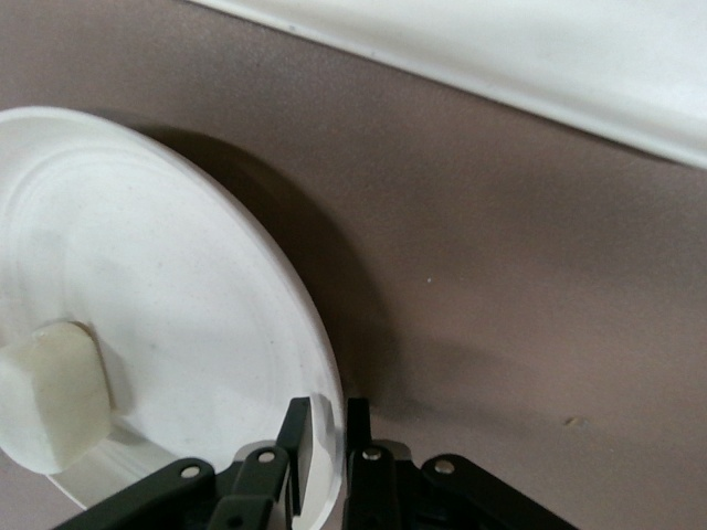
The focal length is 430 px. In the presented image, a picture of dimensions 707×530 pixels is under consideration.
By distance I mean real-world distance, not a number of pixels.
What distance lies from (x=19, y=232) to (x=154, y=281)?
69 millimetres

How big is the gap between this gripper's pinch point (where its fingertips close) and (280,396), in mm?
22

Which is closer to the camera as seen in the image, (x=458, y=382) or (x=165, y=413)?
(x=458, y=382)

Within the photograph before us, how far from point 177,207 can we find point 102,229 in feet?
0.136

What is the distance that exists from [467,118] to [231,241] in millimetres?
87

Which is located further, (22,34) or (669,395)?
(22,34)

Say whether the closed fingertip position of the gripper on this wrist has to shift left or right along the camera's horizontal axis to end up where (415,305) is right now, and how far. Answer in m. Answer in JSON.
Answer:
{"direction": "right", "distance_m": 0.031}

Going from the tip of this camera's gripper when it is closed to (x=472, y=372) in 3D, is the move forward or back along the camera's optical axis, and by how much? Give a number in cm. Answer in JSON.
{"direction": "back", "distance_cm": 1.9}

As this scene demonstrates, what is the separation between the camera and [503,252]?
0.417 ft

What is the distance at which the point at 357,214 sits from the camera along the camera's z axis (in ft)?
0.458

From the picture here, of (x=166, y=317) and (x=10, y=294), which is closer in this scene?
(x=166, y=317)

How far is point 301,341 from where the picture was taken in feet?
0.505

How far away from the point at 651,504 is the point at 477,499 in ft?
0.276

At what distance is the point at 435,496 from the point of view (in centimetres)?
10.4

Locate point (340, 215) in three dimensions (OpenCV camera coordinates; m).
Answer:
(-0.005, -0.017, 0.142)

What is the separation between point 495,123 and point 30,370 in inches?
7.77

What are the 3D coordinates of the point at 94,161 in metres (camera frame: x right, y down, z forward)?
(-0.095, -0.038, 0.154)

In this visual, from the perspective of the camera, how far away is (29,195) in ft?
0.561

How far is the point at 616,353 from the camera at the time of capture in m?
0.125

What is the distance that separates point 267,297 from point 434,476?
0.263 feet

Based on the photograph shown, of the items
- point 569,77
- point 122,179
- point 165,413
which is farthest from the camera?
point 165,413

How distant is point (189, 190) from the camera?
14.7 cm

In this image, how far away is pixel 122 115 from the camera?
0.159 metres

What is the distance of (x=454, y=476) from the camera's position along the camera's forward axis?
105 millimetres

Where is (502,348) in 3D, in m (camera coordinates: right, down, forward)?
(0.047, 0.026, 0.138)

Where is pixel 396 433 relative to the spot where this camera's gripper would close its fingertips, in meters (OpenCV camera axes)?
(0.026, 0.005, 0.002)

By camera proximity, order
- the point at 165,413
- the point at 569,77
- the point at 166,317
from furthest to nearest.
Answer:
the point at 165,413
the point at 166,317
the point at 569,77
